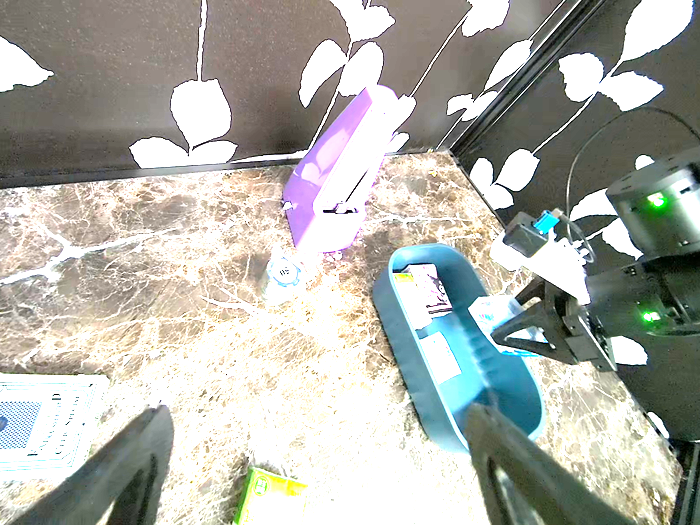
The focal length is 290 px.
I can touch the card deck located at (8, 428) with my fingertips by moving 22.8 centimetres left, 11.2 centimetres down and 7.4 centimetres forward.
